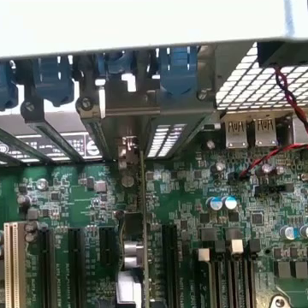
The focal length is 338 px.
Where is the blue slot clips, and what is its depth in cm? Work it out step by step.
Position in the image: (54, 77)
Edge pixels: (35, 84), (71, 79)
Apparent span = sqrt((71 - 35)**2 + (84 - 79)**2) = 36 px
Physical span ~ 1.2 cm
Distance from the camera = focal length * physical span / apparent span = 338 * 1.2 / 36 = 11.3 cm
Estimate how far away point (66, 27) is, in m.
0.08
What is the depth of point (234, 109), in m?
0.19
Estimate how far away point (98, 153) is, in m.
0.22
